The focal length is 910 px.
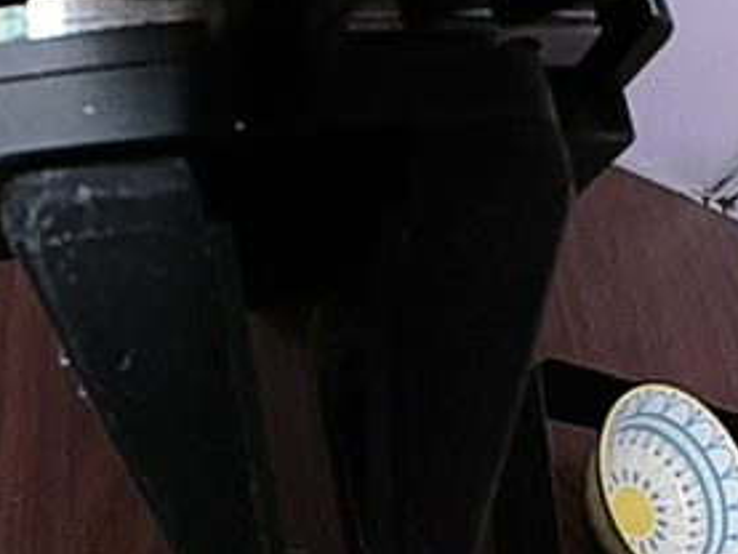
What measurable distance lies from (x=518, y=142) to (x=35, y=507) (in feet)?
1.121

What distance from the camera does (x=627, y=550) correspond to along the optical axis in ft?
1.433

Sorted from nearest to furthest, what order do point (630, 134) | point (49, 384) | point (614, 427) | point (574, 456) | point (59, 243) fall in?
point (59, 243)
point (630, 134)
point (49, 384)
point (614, 427)
point (574, 456)

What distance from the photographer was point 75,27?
0.087 m

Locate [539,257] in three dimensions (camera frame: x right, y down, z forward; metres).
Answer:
(0.018, -0.002, 0.093)

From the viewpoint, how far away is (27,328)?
1.376 ft

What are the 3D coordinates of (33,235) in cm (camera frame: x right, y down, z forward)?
(-3.2, -0.4, 8.2)

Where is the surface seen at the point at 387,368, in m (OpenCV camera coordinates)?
(0.002, 0.009, 0.090)

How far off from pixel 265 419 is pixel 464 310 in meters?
0.023

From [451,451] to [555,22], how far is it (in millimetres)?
53

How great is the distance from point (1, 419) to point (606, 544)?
31.7 cm

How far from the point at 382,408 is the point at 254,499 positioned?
16 millimetres

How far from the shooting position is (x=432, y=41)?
96 millimetres

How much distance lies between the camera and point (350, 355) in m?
0.097

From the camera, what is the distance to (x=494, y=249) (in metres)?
0.092

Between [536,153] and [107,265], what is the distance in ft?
0.147

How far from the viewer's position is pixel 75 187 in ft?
0.274

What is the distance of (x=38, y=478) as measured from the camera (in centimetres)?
37.9

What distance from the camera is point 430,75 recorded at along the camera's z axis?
93 millimetres

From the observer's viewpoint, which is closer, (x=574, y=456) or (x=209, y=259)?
(x=209, y=259)

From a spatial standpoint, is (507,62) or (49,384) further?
(49,384)

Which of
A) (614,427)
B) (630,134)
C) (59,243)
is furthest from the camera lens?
(614,427)

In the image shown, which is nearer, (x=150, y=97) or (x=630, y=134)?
(x=150, y=97)
